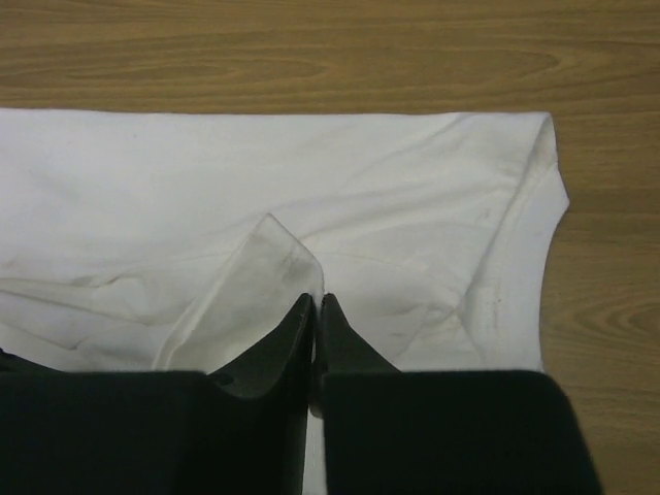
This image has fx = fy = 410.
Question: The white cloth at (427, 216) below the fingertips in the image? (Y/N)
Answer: N.

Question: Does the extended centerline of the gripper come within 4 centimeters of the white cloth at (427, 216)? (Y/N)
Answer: N

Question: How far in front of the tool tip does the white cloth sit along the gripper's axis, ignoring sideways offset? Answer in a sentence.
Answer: The white cloth is 9.1 centimeters ahead.

